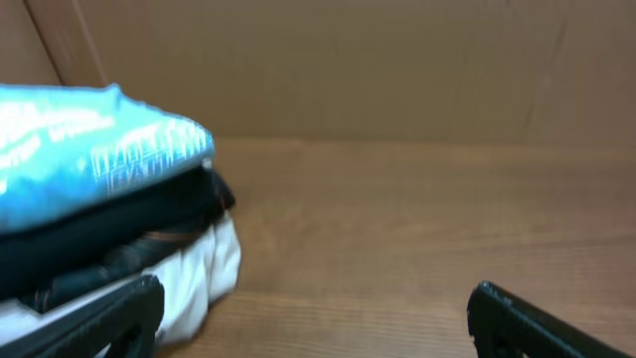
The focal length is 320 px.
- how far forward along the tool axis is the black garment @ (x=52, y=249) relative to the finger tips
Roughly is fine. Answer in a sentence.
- The black garment @ (x=52, y=249) lies ahead of the gripper tips, along the gripper axis, by 112 mm.
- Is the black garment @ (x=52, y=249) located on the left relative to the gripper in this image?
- Yes.
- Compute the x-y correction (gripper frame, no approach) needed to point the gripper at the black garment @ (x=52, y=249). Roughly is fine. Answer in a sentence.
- It's 190 mm left and 72 mm down in the gripper's frame.
